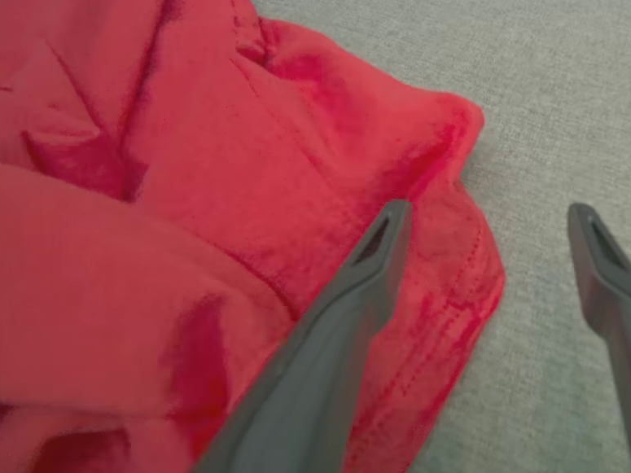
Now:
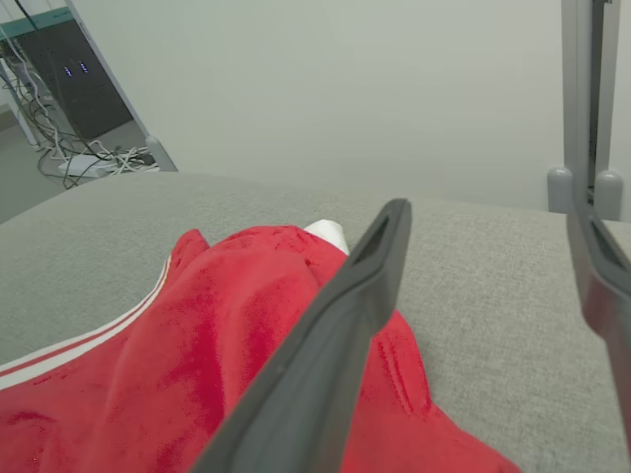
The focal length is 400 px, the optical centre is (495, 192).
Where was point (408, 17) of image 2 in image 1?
out of view
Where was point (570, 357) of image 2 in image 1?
out of view
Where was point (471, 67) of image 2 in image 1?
out of view
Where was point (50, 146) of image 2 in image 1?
out of view
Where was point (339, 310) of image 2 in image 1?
on the gripper
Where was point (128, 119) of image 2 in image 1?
out of view
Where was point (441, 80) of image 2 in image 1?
out of view
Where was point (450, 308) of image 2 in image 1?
out of view
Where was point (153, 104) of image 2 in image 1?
out of view
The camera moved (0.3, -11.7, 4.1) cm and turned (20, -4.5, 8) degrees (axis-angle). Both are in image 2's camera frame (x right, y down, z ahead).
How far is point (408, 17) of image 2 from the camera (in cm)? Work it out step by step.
Same point in image 1: out of view, so can't triangulate
Depth by eye ≈ 53.3 cm
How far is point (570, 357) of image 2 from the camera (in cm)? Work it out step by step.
Same point in image 1: out of view, so can't triangulate
Depth by eye ≈ 20.3 cm
